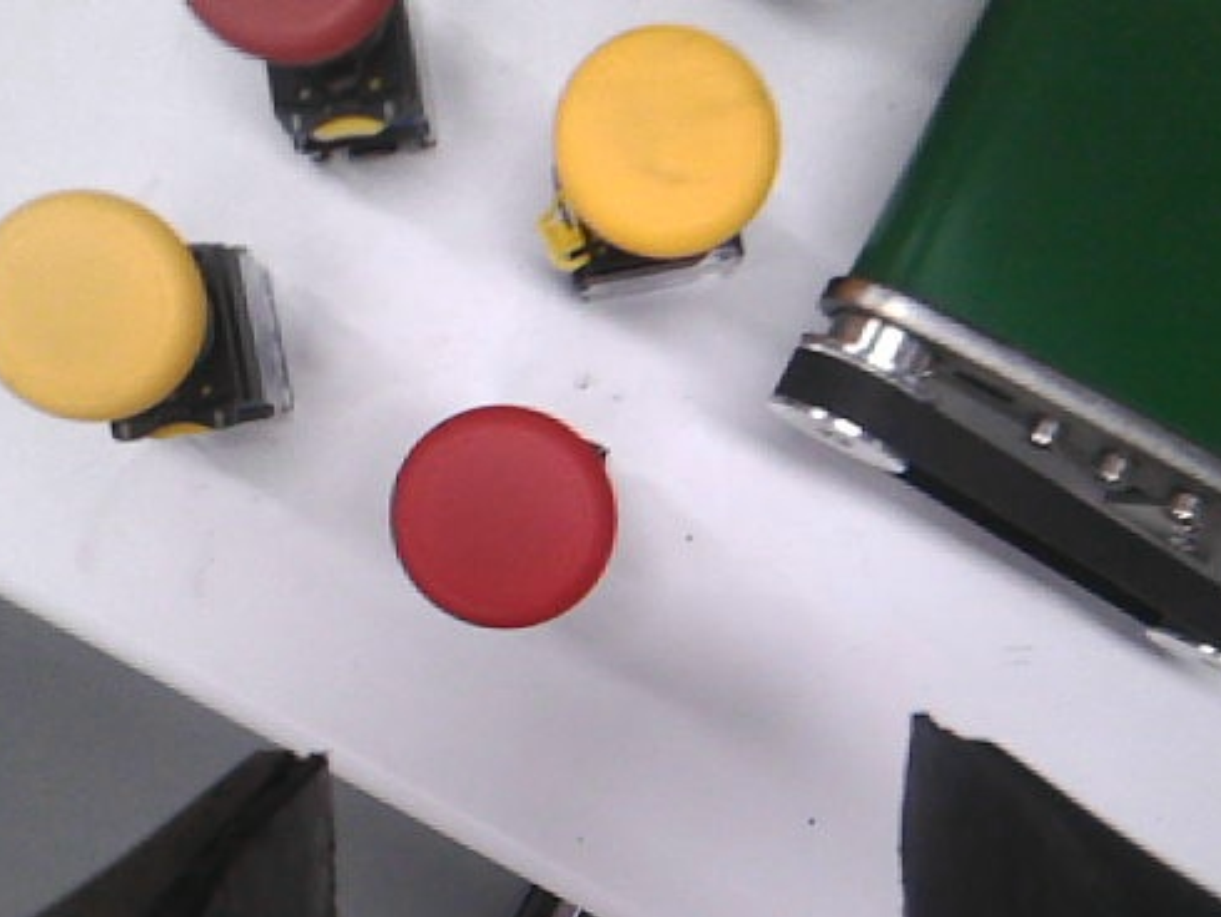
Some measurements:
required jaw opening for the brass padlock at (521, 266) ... Brass padlock not found.
